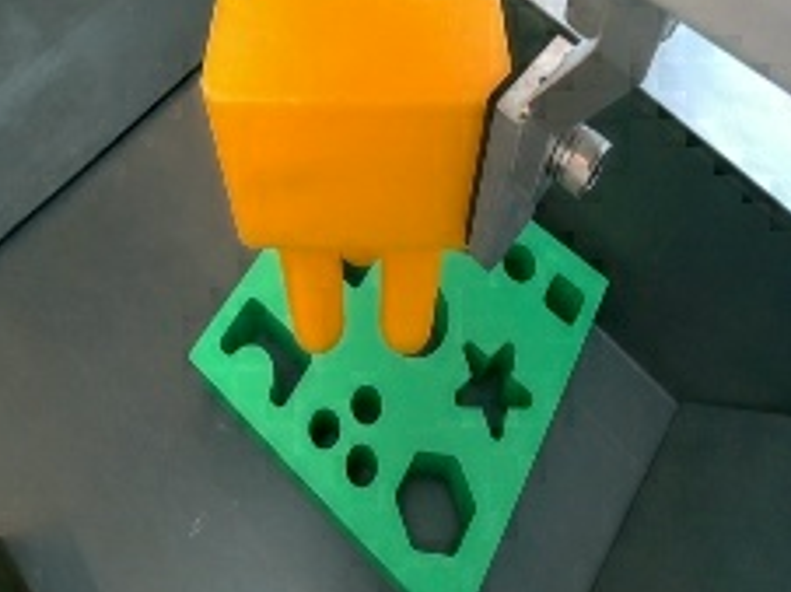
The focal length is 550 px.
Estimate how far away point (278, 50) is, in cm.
11.4
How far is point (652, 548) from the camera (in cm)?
38.0
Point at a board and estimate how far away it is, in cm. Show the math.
Pixel: (404, 397)
Edges: (220, 313), (538, 450)
Apparent span = sqrt((538 - 220)^2 + (450 - 313)^2) = 346 px
Real span: about 24.0 cm
Distance from the camera = focal length * real span / apparent span = 550 * 24.0 / 346 = 38.2 cm
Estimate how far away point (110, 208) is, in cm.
49.8
